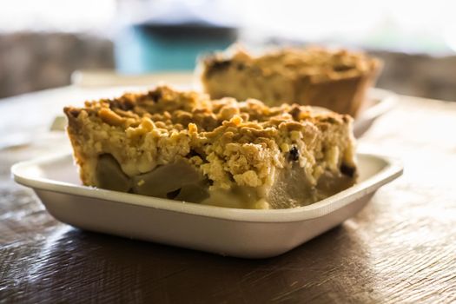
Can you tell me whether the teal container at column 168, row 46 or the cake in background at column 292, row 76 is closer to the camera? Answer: The cake in background.
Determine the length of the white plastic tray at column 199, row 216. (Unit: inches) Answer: 6.2in.
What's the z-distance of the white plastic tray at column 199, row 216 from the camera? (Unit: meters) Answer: 0.405m.
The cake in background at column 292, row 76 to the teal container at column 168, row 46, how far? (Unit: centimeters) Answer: 108.1cm.
